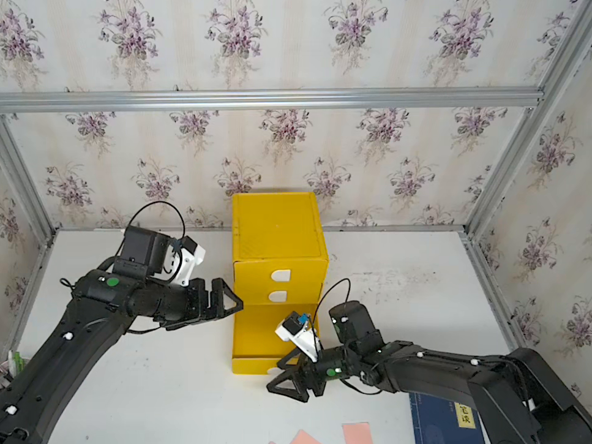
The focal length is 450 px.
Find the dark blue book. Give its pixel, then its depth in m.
(441, 441), 0.860 m
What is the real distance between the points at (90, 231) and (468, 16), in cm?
102.0
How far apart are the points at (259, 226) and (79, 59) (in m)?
0.504
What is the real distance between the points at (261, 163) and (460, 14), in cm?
50.6
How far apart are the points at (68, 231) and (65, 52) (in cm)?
48.5
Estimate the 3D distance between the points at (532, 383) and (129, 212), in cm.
100.3
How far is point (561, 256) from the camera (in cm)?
97.8
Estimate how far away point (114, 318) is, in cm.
53.8
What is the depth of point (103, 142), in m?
1.068
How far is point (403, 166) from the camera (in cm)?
113.9
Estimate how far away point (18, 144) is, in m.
1.054
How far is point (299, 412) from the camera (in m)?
0.917
